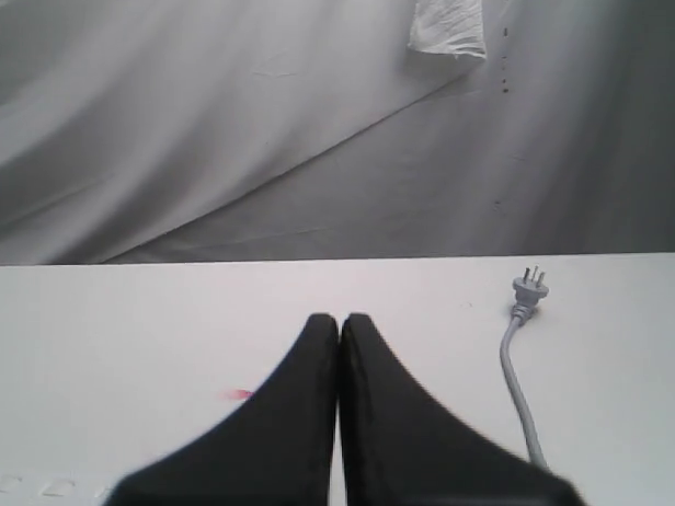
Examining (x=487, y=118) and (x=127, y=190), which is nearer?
(x=487, y=118)

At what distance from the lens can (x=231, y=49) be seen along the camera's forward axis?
3.816 feet

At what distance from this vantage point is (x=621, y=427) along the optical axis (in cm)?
40.4

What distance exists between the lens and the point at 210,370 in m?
0.524

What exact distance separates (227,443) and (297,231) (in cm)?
126.3

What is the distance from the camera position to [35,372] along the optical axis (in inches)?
21.66

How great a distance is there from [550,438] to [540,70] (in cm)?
91.6

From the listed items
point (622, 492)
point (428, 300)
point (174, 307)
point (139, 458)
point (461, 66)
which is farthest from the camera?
point (461, 66)

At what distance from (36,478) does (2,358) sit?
26.4 cm

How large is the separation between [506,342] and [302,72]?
84.7 cm

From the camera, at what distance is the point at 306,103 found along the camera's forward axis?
1193 millimetres

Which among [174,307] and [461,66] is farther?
[461,66]

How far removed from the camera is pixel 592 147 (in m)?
1.155

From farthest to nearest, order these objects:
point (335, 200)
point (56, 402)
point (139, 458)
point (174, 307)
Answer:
point (335, 200) → point (174, 307) → point (56, 402) → point (139, 458)

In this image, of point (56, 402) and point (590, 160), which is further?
point (590, 160)

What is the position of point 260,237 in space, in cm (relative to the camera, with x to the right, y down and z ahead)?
(-19.3, -4.0, 134.4)

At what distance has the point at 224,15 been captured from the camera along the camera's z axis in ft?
3.727

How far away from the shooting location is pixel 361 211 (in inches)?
50.68

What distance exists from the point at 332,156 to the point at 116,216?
1.865ft

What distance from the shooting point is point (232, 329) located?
1.943ft

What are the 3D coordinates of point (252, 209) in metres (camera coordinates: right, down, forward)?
(-0.208, -0.106, 1.315)

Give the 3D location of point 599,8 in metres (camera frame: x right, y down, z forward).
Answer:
(0.514, -0.481, 1.054)

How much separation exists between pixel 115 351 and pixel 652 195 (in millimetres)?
1106
